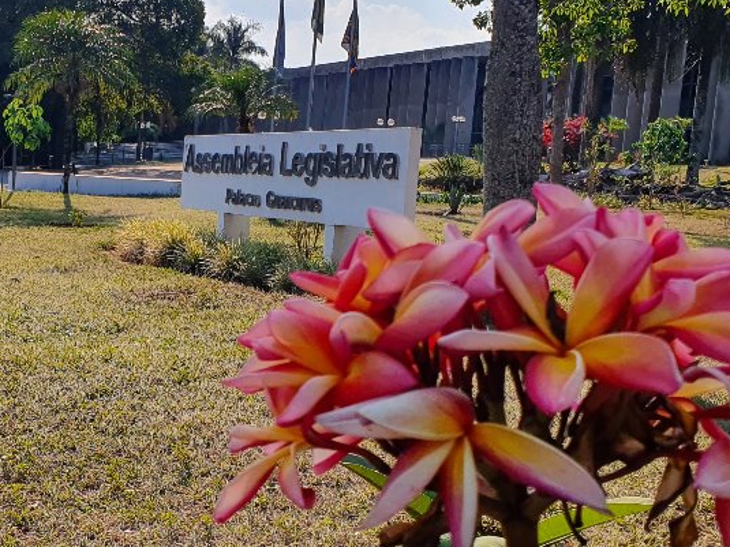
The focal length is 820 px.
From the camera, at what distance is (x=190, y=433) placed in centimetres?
358

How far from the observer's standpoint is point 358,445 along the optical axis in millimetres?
595

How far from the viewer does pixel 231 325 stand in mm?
5789

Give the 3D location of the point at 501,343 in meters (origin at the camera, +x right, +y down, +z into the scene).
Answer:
(0.07, 0.04, 0.45)

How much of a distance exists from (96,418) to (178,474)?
0.76 meters

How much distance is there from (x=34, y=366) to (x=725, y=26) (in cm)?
2353

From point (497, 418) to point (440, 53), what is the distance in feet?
123

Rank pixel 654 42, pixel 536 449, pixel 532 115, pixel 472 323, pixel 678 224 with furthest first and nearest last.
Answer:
pixel 654 42 → pixel 678 224 → pixel 532 115 → pixel 472 323 → pixel 536 449

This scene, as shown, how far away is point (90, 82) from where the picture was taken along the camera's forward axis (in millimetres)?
17795

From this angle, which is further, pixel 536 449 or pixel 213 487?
pixel 213 487

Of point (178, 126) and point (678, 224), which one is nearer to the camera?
point (678, 224)

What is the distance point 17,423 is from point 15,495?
77cm

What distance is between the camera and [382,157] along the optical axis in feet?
23.5

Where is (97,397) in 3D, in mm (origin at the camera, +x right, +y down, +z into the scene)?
(-1318, 612, 3992)

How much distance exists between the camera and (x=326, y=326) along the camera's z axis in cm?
51

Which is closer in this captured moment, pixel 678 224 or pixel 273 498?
pixel 273 498

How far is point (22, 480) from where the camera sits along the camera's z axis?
301 cm

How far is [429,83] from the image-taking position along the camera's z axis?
38.1 metres

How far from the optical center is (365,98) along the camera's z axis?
41.3 metres

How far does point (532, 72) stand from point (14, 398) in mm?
4091

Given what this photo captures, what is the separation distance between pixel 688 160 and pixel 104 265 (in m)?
17.5

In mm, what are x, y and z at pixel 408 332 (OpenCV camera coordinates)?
(24, 33, 460)

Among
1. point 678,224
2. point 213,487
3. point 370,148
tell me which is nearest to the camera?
point 213,487
